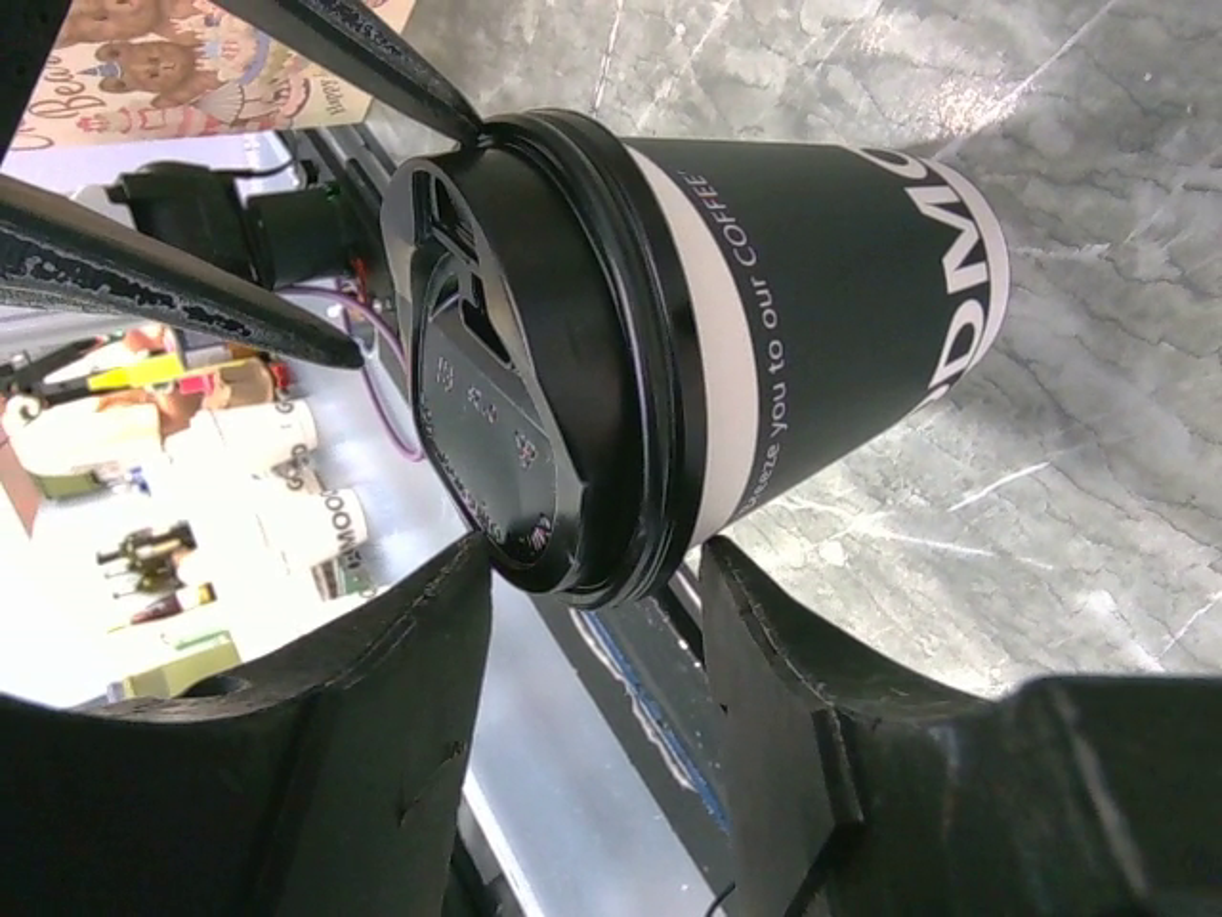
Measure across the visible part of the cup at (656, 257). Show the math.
Real size ≈ 7.5 cm
Opposite edges: (558, 110), (805, 479)
Apparent size = √((805 - 558)² + (479 - 110)²) = 444 px
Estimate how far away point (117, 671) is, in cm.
231.7
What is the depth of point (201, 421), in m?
0.827
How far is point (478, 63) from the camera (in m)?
0.340
